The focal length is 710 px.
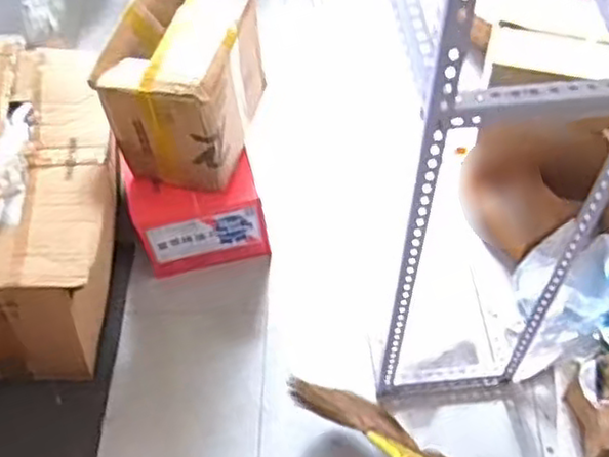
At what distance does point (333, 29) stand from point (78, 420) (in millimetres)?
1252

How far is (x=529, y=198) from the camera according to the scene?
1.759 meters

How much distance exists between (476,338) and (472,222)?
362mm

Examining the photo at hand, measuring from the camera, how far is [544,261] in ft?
5.576

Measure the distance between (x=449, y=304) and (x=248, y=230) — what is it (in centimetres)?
51.1

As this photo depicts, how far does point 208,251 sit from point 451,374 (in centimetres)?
65.0

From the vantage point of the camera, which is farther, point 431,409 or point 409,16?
point 431,409

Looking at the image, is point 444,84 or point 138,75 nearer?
point 444,84

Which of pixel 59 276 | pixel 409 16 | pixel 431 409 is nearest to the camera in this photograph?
pixel 409 16

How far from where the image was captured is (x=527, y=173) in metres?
1.739

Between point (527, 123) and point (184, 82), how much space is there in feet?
2.609

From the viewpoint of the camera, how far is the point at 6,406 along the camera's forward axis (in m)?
1.585

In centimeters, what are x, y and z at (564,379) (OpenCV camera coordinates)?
(59.0, 34.1, 153.1)

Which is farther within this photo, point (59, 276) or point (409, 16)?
point (59, 276)

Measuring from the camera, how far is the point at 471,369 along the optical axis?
5.188ft

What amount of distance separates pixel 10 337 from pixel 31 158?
37.0 centimetres

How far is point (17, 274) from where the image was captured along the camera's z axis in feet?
4.486

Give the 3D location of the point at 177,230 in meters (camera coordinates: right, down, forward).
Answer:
(-0.289, 0.010, 1.727)

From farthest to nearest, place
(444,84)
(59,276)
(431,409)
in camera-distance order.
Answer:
(431,409) > (59,276) > (444,84)

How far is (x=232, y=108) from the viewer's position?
1616 millimetres

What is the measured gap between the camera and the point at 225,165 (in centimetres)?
163.0

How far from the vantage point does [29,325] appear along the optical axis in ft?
4.695

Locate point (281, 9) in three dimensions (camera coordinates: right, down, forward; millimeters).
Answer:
(-59, -678, 2382)
